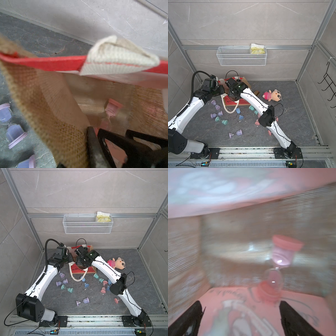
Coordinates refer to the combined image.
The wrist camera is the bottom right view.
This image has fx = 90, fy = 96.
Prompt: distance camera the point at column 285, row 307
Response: 87 millimetres.

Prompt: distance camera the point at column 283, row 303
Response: 91 millimetres.

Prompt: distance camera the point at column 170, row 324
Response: 221 millimetres.

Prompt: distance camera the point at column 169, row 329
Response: 57 millimetres.

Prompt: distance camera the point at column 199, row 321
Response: 86 millimetres.

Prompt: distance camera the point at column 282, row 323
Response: 98 millimetres.

